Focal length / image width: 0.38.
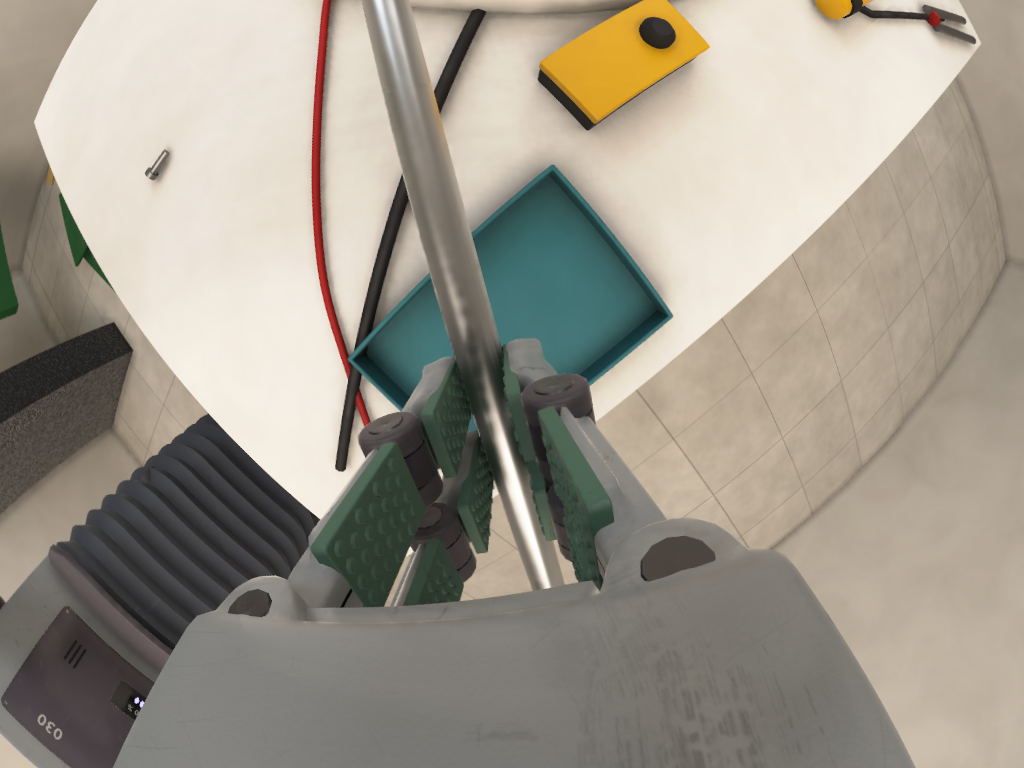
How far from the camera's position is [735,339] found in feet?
3.561

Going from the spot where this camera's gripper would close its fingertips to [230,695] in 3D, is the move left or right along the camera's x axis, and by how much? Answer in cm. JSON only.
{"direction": "left", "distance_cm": 2.6}

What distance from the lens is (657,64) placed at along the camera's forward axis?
205 millimetres

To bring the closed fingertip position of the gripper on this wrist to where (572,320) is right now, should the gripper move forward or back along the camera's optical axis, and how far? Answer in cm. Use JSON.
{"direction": "forward", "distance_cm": 18.5}

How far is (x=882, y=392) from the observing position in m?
1.168

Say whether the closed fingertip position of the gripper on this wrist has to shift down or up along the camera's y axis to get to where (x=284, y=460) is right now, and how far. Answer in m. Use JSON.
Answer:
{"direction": "down", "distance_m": 0.066}

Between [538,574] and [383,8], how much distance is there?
22.4 centimetres

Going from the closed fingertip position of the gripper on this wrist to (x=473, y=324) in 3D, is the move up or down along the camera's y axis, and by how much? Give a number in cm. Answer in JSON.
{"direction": "up", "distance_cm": 3.5}

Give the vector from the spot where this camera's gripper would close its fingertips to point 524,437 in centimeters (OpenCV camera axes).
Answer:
(0.8, -0.4, -3.2)

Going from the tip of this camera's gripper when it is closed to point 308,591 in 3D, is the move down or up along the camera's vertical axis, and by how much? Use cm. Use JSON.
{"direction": "down", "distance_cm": 1.6}

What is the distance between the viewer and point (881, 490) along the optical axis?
115.0cm

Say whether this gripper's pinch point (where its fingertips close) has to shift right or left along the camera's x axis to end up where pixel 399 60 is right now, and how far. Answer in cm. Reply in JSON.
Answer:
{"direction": "left", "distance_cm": 2.9}

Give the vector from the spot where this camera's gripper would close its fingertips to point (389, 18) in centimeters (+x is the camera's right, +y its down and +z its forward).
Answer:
(-3.4, -13.1, -4.9)

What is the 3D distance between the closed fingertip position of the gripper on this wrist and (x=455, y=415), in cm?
2.2

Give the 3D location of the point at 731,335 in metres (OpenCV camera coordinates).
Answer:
(0.688, -0.152, 1.081)

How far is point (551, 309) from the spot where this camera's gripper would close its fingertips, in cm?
20.1

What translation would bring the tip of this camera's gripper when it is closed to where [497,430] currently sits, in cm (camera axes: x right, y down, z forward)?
(0.0, -0.1, 0.2)

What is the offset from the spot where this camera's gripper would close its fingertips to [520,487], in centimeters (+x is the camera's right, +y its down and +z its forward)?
(0.8, 2.1, 1.1)
